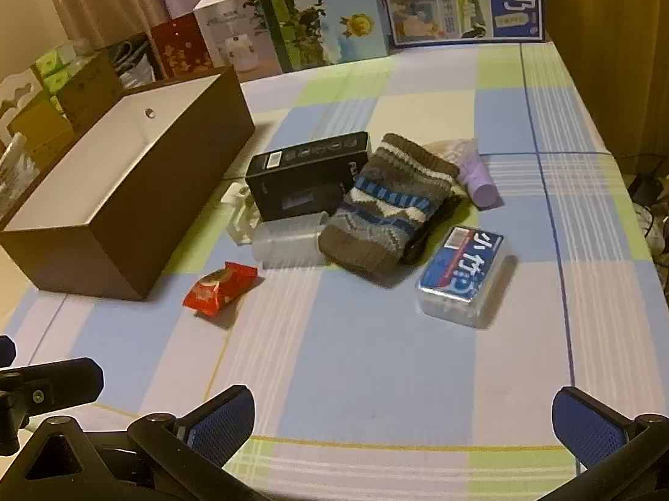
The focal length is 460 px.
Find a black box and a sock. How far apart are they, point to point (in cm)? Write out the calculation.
Black box: at (308, 177), depth ≈ 43.9 cm
Sock: at (403, 182), depth ≈ 43.8 cm
Gap in the image plane ≈ 9.5 cm
Depth gap = 43.9 − 43.8 = 0.1 cm
Straight-line distance = √(gap in the image plane² + depth gap²) = √(9.5² + 0.1²) = 9.5 cm
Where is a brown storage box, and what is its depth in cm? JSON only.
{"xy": [98, 226], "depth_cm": 37.2}
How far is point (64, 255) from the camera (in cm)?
40.8
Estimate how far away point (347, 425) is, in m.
0.326
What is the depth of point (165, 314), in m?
0.430
